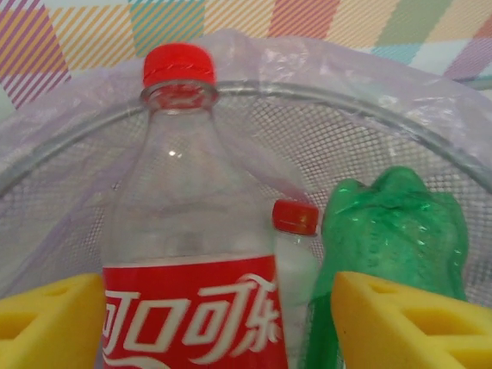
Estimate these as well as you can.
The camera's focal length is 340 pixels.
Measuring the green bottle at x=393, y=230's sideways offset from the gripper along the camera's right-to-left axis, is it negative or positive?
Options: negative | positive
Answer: negative
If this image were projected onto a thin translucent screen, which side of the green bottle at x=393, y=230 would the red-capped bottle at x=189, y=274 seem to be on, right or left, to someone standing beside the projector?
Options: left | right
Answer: left
